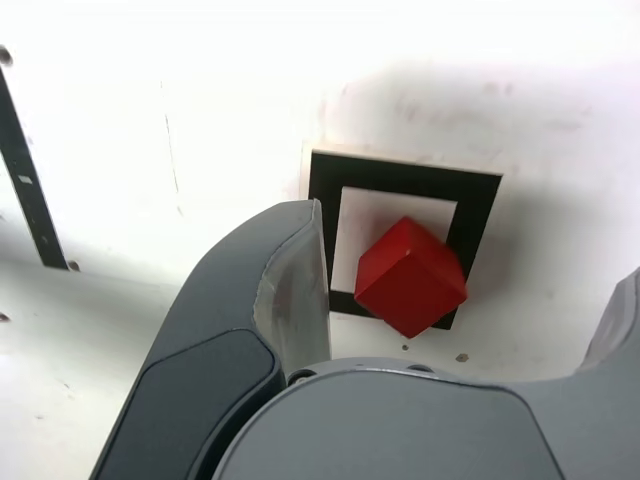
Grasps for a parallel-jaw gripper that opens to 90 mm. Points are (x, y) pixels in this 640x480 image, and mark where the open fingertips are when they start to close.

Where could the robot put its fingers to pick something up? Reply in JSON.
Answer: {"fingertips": [[327, 249], [480, 290]]}

